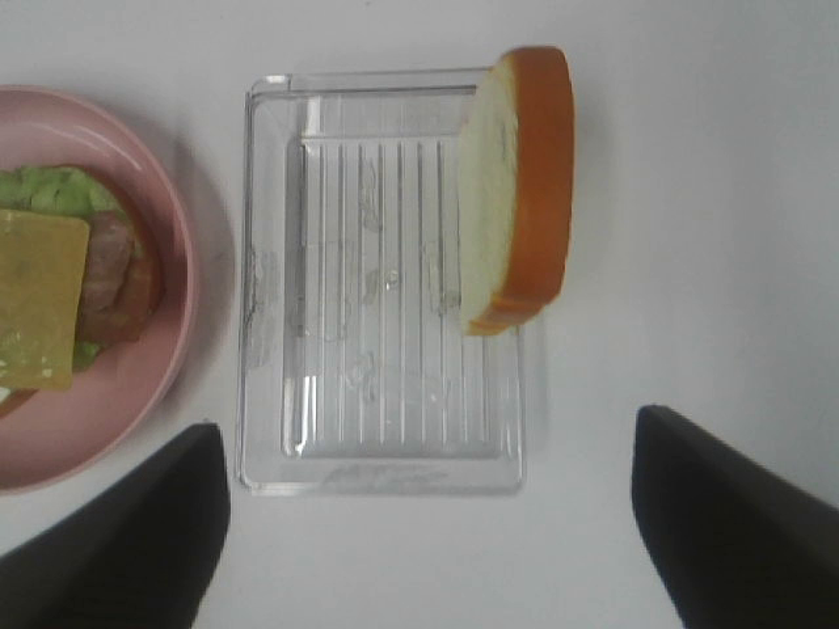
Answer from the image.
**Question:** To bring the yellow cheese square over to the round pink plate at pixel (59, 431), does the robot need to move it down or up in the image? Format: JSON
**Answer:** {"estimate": "down"}

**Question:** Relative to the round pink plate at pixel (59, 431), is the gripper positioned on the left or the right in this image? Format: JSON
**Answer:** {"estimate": "right"}

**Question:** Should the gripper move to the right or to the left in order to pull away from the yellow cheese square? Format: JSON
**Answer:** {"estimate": "right"}

